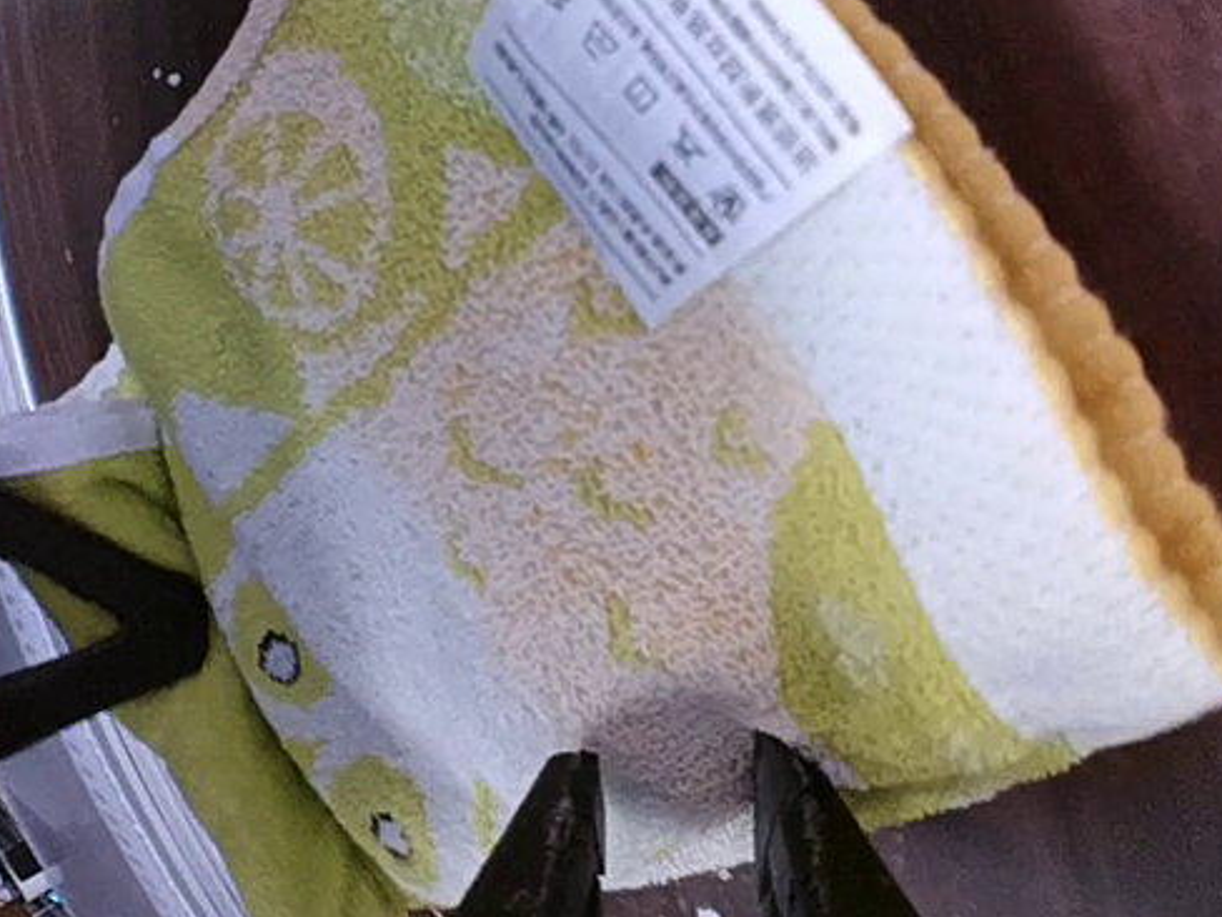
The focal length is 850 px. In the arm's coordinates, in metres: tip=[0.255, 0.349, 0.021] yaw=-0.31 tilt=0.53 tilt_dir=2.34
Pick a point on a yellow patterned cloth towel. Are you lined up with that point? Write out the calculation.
Yellow patterned cloth towel: at (870, 509)
Spot straight below the gripper: (682, 790)
Gap right in the image ~ 0.021 m
Gap up in the image ~ 0.042 m
Image right, in the arm's axes = (cos(yaw), sin(yaw)) = (cos(-0.31), sin(-0.31)) = (0.952, -0.305)
Image up, in the arm's axes = (-sin(yaw), cos(yaw)) = (0.305, 0.952)
Move = gap right * image right + gap up * image up = 0.021 * (0.952, -0.305) + 0.042 * (0.305, 0.952) = (0.033, 0.034) m
New position = tip + move = (0.255, 0.349) + (0.033, 0.034) = (0.288, 0.383) m
Distance to move = sqrt(0.033**2 + 0.034**2) = 0.047 m
Lined up (within 0.02 m)? 0.047 >= 0.02, so no
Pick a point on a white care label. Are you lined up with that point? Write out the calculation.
White care label: at (687, 91)
Spot straight below the gripper: (682, 790)
Gap right in the image ~ 0.007 m
Gap up in the image ~ 0.078 m
Image right, in the arm's axes = (cos(yaw), sin(yaw)) = (cos(-0.31), sin(-0.31)) = (0.952, -0.305)
Image up, in the arm's axes = (-sin(yaw), cos(yaw)) = (0.305, 0.952)
Move = gap right * image right + gap up * image up = 0.007 * (0.952, -0.305) + 0.078 * (0.305, 0.952) = (0.030, 0.072) m
New position = tip + move = (0.255, 0.349) + (0.030, 0.072) = (0.285, 0.421) m
Distance to move = sqrt(0.030**2 + 0.072**2) = 0.078 m
Lined up (within 0.02 m)? 0.078 >= 0.02, so no
